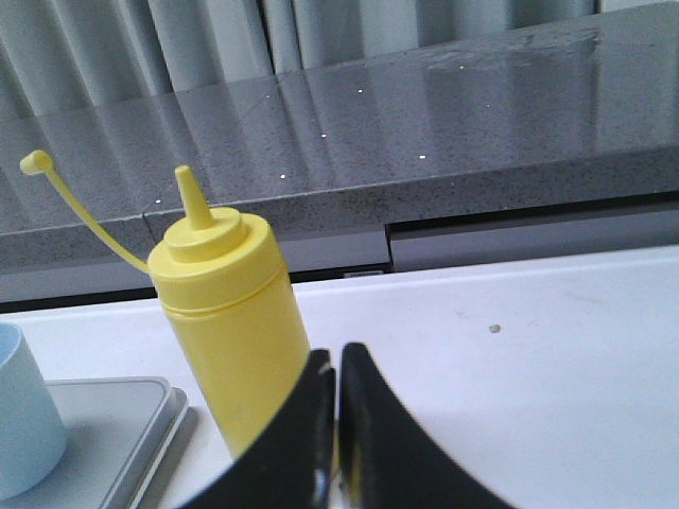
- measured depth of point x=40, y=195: 630 mm.
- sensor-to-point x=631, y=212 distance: 452 mm.
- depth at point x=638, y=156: 407 mm.
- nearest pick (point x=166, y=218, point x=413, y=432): Point x=413, y=432.
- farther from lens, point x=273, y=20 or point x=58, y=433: Point x=273, y=20.
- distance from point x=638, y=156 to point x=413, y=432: 407 mm.
